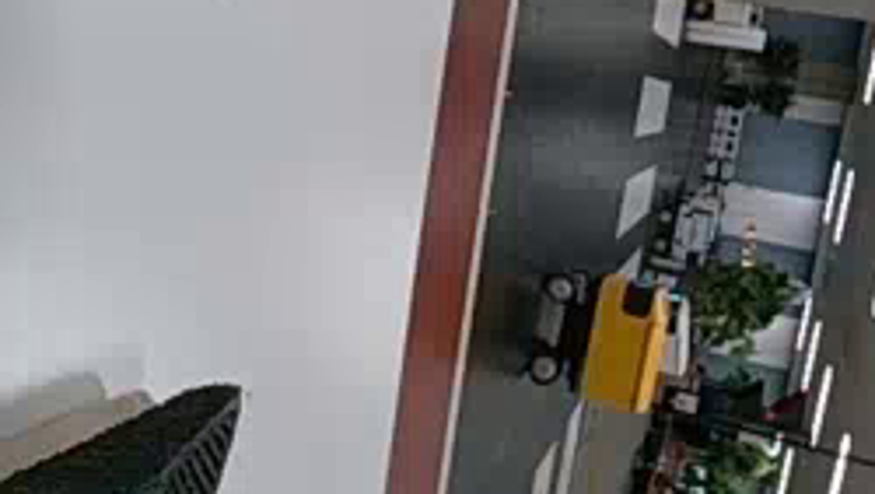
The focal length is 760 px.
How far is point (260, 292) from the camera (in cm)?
41.8
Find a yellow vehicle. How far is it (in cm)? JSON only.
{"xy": [603, 348], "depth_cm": 438.4}
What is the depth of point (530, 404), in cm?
492.0
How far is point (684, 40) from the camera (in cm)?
895.7
